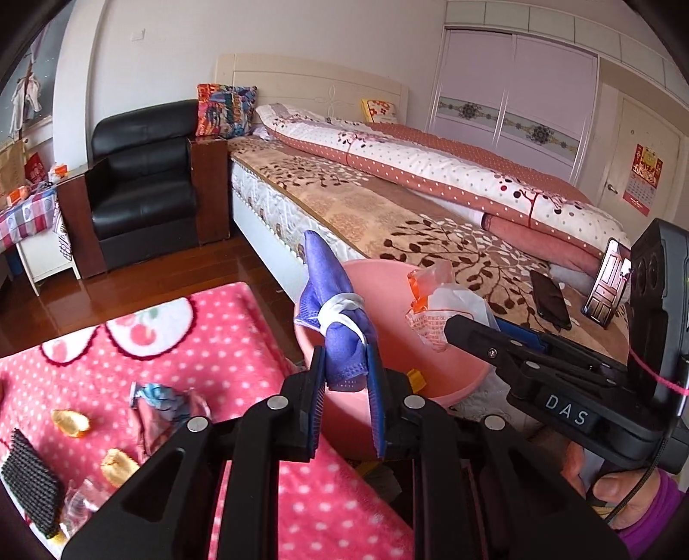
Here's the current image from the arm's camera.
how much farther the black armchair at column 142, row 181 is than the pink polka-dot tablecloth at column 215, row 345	30.5 inches.
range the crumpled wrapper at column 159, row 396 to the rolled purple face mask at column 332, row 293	6.2 inches.
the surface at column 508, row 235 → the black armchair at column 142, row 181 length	62.4 inches.
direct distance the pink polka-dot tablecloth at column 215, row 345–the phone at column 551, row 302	19.8 inches.
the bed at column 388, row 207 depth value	23.1 inches.
